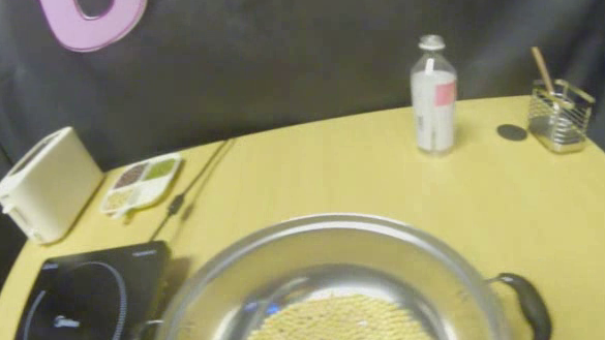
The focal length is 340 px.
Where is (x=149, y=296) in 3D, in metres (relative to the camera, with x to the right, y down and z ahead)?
(-0.166, 0.141, 0.300)

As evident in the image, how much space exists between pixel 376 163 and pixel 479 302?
319 millimetres

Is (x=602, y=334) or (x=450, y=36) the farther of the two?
(x=450, y=36)

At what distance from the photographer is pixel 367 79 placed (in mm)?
581

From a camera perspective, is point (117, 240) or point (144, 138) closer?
point (117, 240)

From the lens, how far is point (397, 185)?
434 mm

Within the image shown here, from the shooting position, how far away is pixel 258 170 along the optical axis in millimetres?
549

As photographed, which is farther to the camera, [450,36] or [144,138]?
[144,138]

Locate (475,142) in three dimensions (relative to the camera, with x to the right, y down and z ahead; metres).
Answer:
(0.271, -0.057, 0.480)

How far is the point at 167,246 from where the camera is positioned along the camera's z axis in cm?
36.4

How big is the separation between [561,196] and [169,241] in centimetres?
54.8

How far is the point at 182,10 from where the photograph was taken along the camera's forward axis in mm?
488

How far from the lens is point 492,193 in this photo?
1.232 ft

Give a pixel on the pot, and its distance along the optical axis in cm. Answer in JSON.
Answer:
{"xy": [335, 287], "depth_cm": 30.7}

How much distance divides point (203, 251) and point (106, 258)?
0.14 metres

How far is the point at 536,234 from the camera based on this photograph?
30.3 centimetres

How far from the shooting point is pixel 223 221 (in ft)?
1.50

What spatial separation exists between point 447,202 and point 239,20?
18.10 inches
